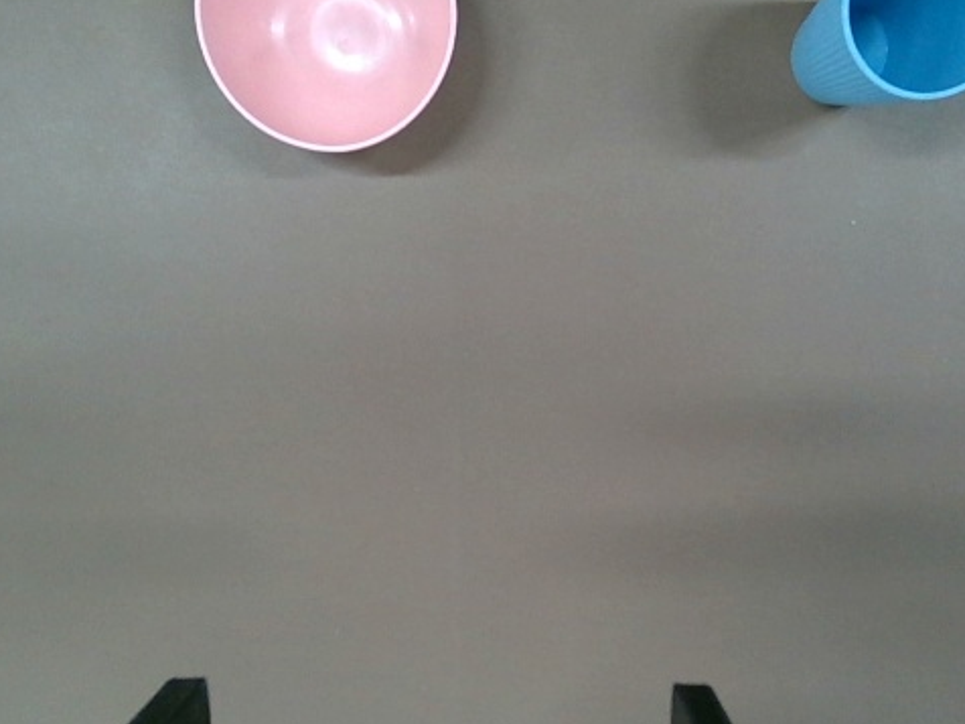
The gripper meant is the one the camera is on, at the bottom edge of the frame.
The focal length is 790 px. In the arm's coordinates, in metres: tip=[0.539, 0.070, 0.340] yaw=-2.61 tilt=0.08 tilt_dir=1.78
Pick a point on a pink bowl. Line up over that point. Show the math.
Pink bowl: at (325, 21)
Where the gripper would land: (491, 403)
Error right in the image ≈ -0.091 m
Error up in the image ≈ 0.224 m
Image right, in the arm's axes = (cos(yaw), sin(yaw)) = (cos(-2.61), sin(-2.61)) = (-0.862, -0.507)
Image up, in the arm's axes = (-sin(yaw), cos(yaw)) = (0.507, -0.862)
Move = error right × image right + error up × image up = -0.091 × (-0.862, -0.507) + 0.224 × (0.507, -0.862) = (0.192, -0.147) m
Goal = tip + move = (0.539, 0.070) + (0.192, -0.147) = (0.731, -0.077) m
Distance to move = √(0.192² + (-0.147)²) = 0.242 m
Already lined up (within 0.02 m)? 0.242 ≥ 0.02, so no
